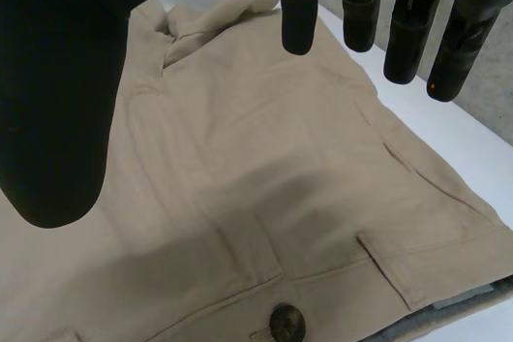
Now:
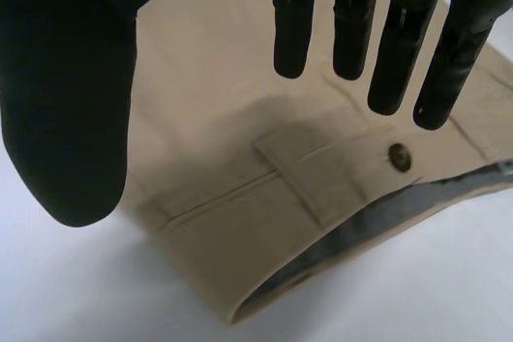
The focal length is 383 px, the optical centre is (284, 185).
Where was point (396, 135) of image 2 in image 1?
[285, 289]
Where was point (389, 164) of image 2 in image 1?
[269, 341]
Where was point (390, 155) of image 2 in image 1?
[272, 326]
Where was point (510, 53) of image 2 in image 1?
[447, 142]
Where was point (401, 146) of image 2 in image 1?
[290, 308]
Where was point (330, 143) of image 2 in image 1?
[178, 324]
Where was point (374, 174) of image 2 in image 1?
out of view
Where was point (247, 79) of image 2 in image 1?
[72, 227]
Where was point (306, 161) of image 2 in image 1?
out of view
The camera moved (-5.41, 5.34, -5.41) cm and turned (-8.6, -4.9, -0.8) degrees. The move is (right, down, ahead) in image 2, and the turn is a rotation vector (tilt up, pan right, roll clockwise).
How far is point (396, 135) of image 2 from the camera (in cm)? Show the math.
In image 1: (285, 289)
Lens distortion: small
Corrected for the turn = (285, 289) rotated by (8.6, 4.9, 0.8) degrees = (316, 230)
Parallax in y = 230 - 135 = 95 px
Pixels from centre = 230 - 185 = 45 px
Depth = (focal length * move down - pixels from centre * move ahead) / parallax = (383 * 5.34 - 45 * (-5.41)) / 95 = (2045.22 - (-243.45)) / 95 = 2288.67 / 95 = 24.1 cm
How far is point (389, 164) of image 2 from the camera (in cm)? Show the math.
In image 1: (269, 341)
Lens distortion: small
Corrected for the turn = (269, 341) rotated by (8.6, 4.9, 0.8) degrees = (300, 277)
Parallax in y = 277 - 164 = 113 px
Pixels from centre = 277 - 185 = 92 px
Depth = (focal length * move down - pixels from centre * move ahead) / parallax = (383 * 5.34 - 92 * (-5.41)) / 113 = (2045.22 - (-497.72)) / 113 = 2542.94 / 113 = 22.5 cm
